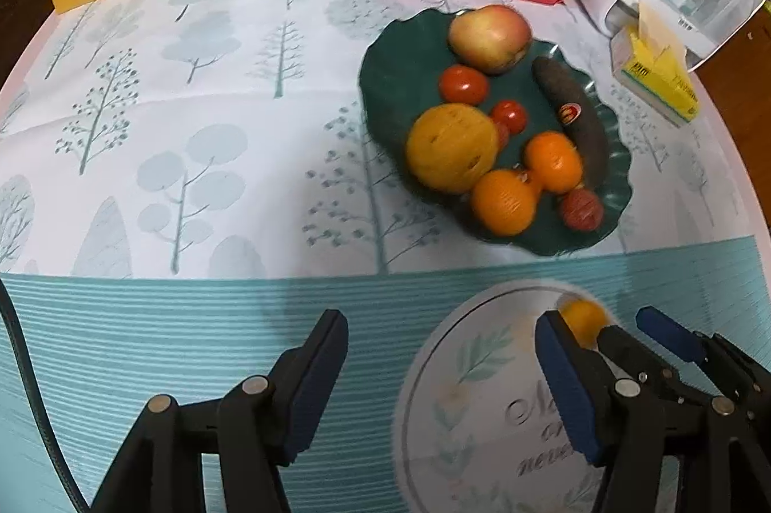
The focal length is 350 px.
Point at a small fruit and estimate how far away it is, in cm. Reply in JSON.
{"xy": [450, 148], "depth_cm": 19.1}
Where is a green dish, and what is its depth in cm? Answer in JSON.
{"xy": [402, 65], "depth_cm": 25.7}
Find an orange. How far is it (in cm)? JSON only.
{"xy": [555, 161], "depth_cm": 23.1}
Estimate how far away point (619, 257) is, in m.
0.274
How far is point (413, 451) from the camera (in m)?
0.172
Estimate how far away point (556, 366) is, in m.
0.095
